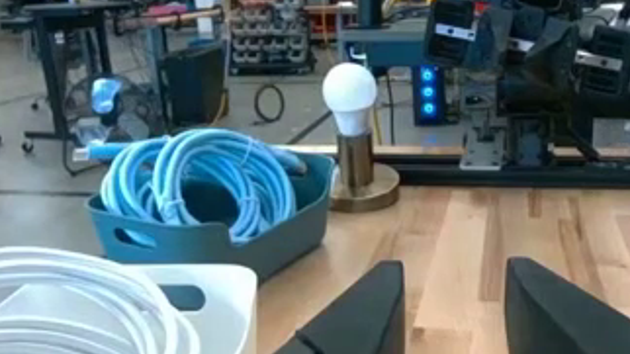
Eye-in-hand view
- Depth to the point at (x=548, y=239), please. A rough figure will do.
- ~45 cm.
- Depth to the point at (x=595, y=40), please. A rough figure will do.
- ~59 cm.
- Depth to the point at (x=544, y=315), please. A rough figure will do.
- ~8 cm.
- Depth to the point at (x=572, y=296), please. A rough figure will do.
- ~8 cm.
